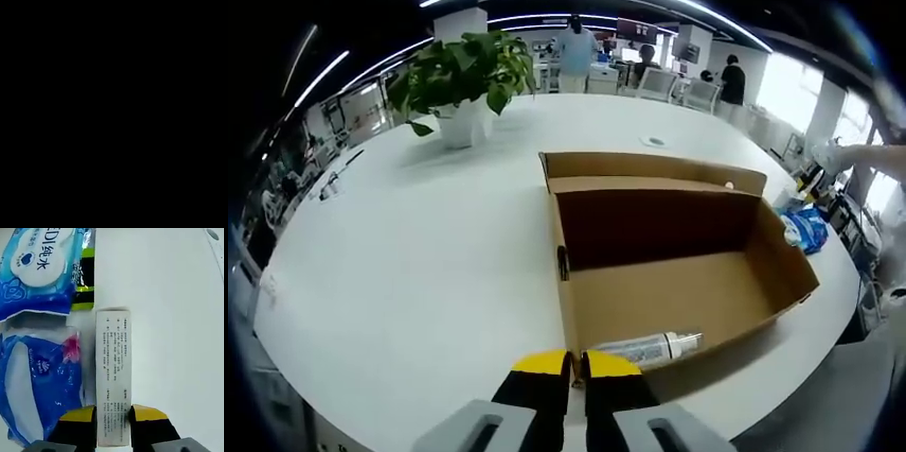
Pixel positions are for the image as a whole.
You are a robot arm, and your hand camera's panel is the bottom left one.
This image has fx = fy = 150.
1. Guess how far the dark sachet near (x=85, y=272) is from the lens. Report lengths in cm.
17.2 cm
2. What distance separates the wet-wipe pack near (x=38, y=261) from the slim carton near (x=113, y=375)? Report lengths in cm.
14.5 cm
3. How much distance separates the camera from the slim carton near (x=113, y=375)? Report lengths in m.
0.109 m
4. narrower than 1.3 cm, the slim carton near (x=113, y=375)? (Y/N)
N
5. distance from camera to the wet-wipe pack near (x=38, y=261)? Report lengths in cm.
13.1 cm
